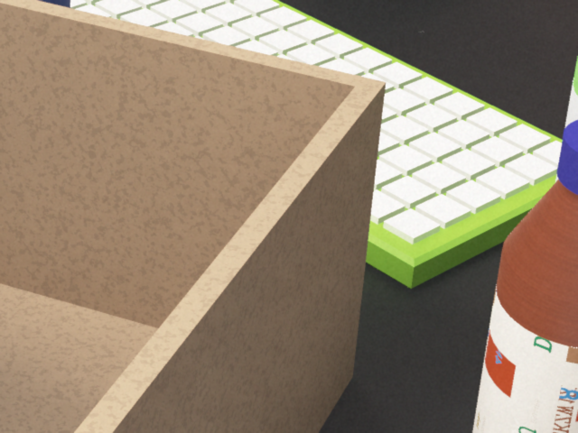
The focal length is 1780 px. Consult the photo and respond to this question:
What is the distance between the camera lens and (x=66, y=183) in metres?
0.644

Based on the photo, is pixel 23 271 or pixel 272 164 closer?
pixel 272 164

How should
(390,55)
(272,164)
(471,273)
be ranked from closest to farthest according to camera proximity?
1. (272,164)
2. (471,273)
3. (390,55)

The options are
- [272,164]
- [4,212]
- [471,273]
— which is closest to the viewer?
[272,164]

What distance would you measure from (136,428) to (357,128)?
16.4cm

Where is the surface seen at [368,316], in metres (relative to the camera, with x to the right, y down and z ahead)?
(0.031, 0.038, 0.683)

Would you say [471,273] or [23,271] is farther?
[471,273]

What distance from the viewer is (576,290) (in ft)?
1.711

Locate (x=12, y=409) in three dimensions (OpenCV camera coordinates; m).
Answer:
(-0.095, 0.066, 0.612)

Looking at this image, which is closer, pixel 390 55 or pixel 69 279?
pixel 69 279

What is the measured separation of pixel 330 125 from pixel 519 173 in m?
0.214

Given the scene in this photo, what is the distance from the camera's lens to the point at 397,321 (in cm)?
68.1

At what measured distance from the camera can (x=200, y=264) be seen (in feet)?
2.098

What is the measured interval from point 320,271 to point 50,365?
0.403 ft

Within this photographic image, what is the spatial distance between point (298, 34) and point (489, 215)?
173 millimetres

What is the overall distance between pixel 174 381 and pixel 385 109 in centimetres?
35.9

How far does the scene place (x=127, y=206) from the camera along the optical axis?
2.096 feet

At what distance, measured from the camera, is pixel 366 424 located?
625mm

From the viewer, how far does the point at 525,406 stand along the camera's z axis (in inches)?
21.49

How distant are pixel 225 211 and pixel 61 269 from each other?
0.077m

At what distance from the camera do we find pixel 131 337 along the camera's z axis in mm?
654

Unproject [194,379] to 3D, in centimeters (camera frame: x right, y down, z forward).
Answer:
(-2.5, 4.3, 46.9)

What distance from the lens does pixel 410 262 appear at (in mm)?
694
